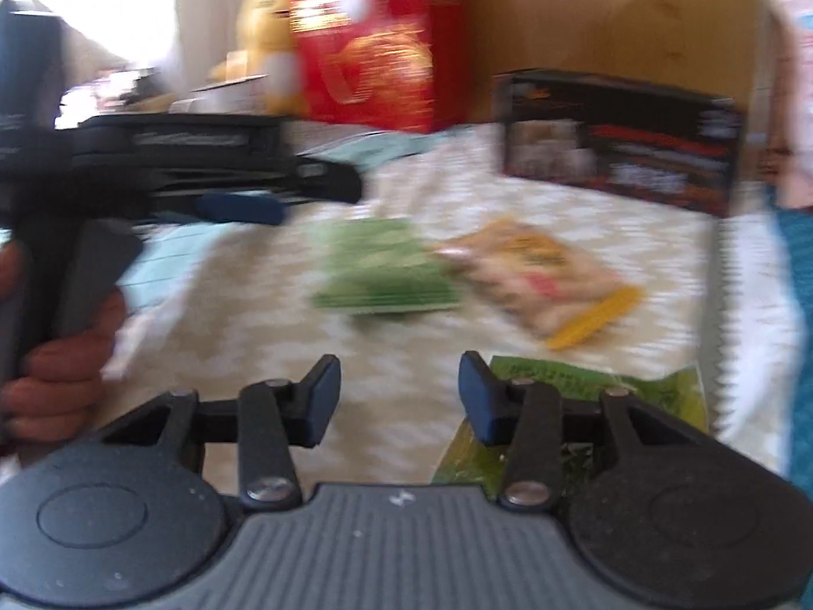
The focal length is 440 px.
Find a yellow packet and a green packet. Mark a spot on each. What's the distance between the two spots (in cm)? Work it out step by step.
Yellow packet: pixel (553, 285), depth: about 17.9 cm
Green packet: pixel (378, 267), depth: about 19.5 cm
Gap in the image plane: about 7.6 cm
Depth gap = 19.5 - 17.9 = 1.6 cm
Total distance = sqrt(gap in the image plane^2 + depth gap^2) = sqrt(7.6^2 + 1.6^2) = 7.8 cm
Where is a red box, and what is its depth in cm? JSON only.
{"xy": [395, 69], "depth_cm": 46.5}
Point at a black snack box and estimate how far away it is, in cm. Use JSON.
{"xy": [644, 140], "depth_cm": 26.8}
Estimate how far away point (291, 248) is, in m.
0.262
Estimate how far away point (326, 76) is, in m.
0.526
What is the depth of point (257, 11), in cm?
51.8
